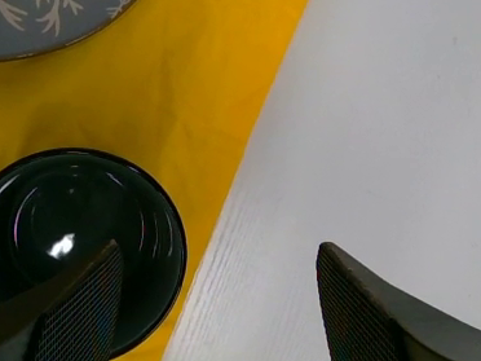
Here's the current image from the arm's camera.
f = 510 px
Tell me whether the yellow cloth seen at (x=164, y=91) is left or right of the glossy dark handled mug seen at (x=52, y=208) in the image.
right

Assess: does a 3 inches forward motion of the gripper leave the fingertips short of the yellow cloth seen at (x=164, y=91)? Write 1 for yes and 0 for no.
1

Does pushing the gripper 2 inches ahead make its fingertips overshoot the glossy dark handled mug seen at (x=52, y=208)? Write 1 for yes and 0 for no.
0

